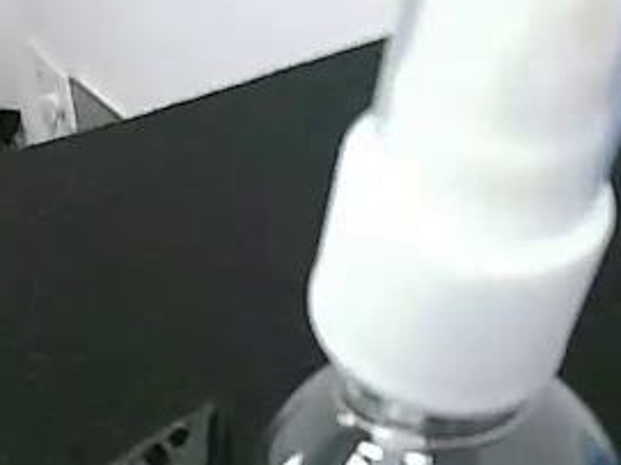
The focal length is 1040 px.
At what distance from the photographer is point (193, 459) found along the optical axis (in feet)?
0.363

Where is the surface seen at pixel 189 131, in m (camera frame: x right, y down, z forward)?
(-0.039, -0.032, 0.336)

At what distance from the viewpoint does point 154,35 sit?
886 mm

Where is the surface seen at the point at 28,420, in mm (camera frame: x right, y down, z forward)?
(-64, 43, 236)

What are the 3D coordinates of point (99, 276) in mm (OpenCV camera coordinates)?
(-56, 12, 276)

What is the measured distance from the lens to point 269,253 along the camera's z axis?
0.913 ft

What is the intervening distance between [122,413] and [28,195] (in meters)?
0.103

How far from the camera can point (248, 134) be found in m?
0.331

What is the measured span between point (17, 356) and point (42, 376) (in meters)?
0.011

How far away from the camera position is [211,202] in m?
0.301

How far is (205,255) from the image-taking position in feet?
0.919

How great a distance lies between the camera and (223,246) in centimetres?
28.3

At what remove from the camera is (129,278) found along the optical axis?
10.79 inches

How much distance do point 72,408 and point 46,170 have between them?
110mm

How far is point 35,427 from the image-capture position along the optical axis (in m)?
0.233
